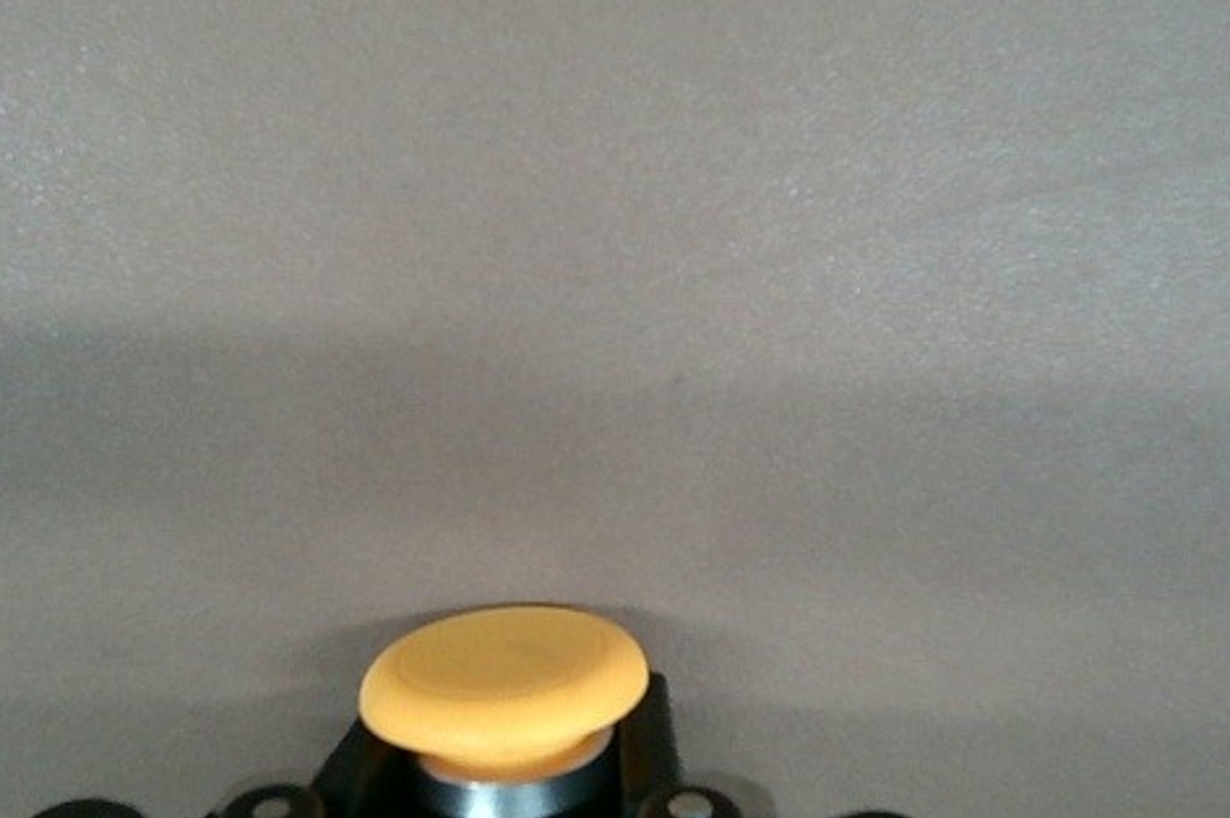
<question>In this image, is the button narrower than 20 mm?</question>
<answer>no</answer>
